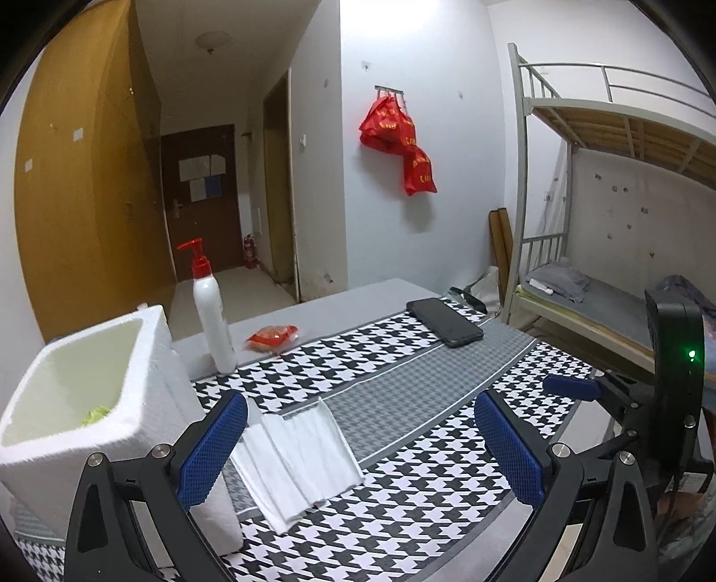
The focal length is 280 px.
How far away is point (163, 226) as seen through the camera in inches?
106.35

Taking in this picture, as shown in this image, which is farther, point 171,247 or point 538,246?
point 171,247

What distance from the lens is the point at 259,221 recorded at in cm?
305.2

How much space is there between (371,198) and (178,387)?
1415 mm

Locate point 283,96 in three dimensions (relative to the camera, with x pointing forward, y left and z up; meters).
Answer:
(1.766, 0.652, 1.846)

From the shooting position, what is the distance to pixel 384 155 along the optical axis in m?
1.345

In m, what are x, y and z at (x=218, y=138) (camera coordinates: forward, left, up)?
(2.760, 1.877, 2.297)

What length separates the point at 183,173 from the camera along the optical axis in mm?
2714

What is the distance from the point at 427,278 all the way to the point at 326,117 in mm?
1238

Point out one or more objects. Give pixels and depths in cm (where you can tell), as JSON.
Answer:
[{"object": "white foam box", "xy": [71, 403]}, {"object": "bunk bed", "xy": [615, 304]}, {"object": "folded white cloth", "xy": [297, 461], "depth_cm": 23.1}]

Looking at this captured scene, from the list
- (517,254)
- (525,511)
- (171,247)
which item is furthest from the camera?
(171,247)

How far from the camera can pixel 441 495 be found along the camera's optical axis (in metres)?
0.205

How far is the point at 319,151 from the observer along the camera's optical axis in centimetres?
143.1

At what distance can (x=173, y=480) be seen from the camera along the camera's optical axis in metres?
0.054

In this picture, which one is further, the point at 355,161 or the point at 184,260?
the point at 184,260

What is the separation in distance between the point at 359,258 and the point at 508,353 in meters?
1.199

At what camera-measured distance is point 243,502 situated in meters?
0.197

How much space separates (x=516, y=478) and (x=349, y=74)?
1.626 m
